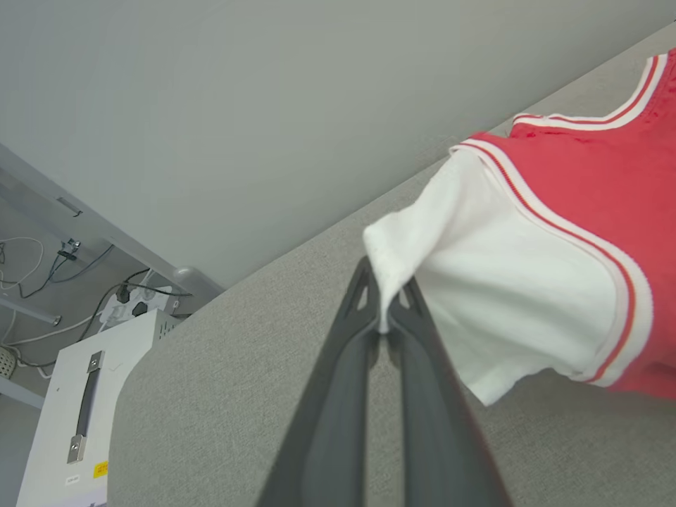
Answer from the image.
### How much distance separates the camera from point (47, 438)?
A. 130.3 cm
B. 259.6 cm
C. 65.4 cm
C

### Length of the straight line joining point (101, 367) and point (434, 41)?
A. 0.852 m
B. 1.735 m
A

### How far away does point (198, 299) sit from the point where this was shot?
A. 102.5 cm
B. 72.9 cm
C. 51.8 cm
B

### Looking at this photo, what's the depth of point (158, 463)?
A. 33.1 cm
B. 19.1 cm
A

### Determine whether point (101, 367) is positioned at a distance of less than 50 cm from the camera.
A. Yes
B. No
B

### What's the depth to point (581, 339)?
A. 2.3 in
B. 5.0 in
B

